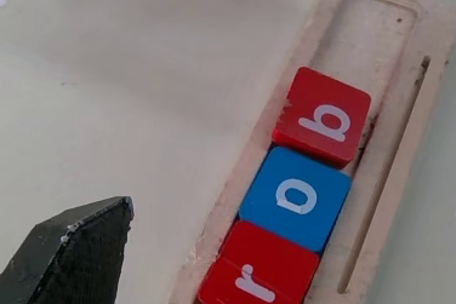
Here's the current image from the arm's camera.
> From this photo, how wide is the red letter block located at (321, 119)?
[1] 3 cm [2] 9 cm [3] 5 cm
1
> Depth estimate for the red letter block located at (321, 119), please.
[1] 18 cm [2] 11 cm
1
> how far away is the wooden tray located at (378, 40) from the camera in this shot
[1] 33 cm [2] 20 cm
2
